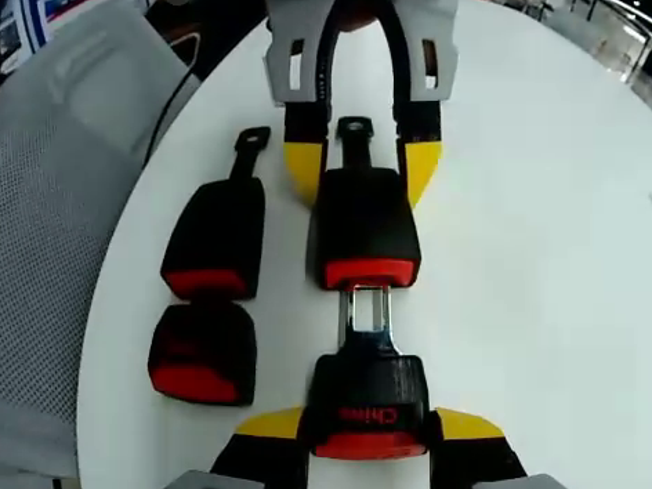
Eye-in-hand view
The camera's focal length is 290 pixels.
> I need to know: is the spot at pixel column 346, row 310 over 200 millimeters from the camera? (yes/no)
no
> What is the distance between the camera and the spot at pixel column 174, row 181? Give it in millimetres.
225
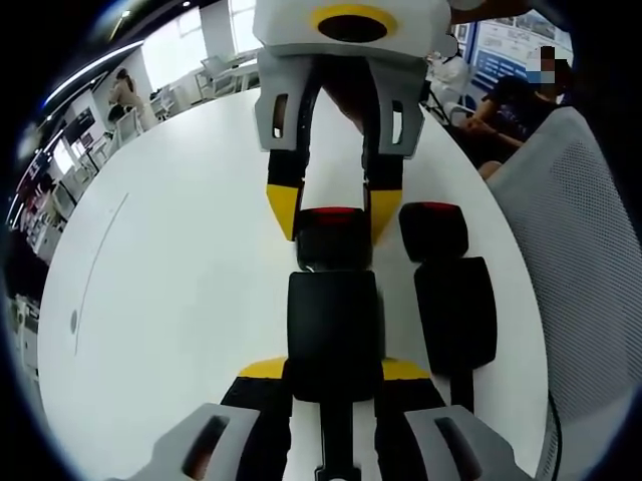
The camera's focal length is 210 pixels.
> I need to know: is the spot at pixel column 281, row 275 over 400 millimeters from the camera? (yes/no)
no
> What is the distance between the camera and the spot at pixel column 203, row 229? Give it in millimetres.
187
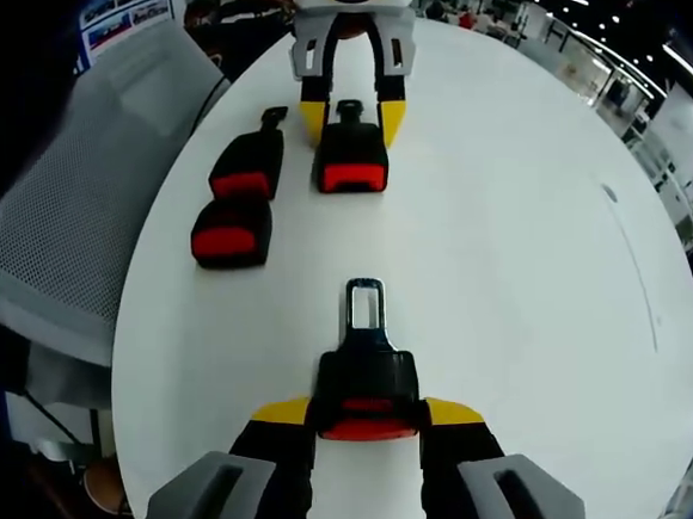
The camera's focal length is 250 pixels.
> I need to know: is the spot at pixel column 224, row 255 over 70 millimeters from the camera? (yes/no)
yes
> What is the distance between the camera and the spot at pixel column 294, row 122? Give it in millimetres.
252
